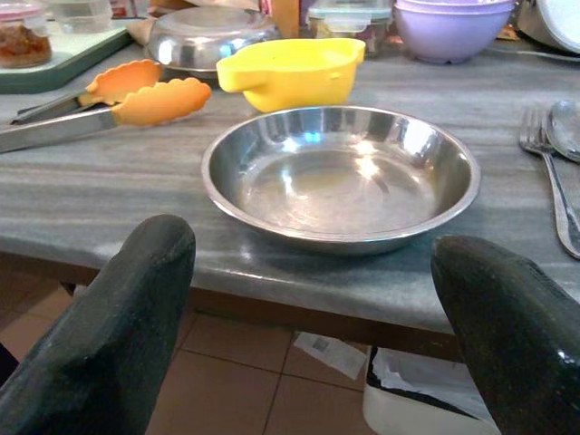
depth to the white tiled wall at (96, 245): Can't see any white tiled wall
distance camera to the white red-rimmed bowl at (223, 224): No white red-rimmed bowl in view
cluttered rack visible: False
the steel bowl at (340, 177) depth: 25.3 centimeters
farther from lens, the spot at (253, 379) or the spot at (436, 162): The spot at (253, 379)
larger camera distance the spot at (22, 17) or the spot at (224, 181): The spot at (22, 17)
